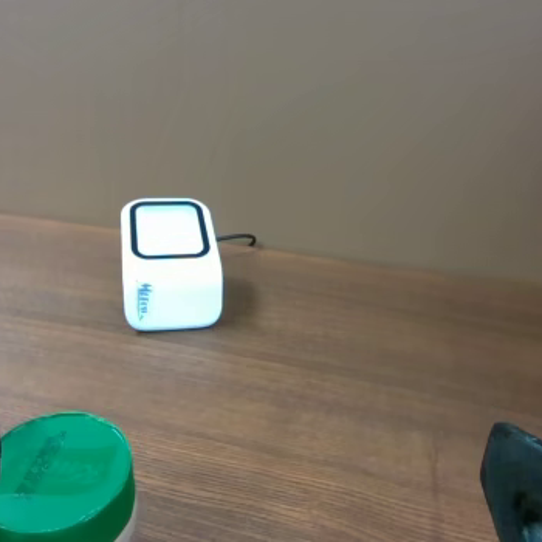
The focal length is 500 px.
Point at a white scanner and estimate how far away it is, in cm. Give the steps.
Pixel: (172, 264)
Edge pixels: (122, 265), (219, 262)
Span in pixels = sqrt((219 - 122)^2 + (265 - 262)^2) = 97 px
Real span: about 8.7 cm
Depth = focal length * real span / span in pixels = 500 * 8.7 / 97 = 44.8 cm
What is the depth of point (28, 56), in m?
0.61
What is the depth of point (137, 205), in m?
0.50
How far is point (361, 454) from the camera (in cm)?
34.1
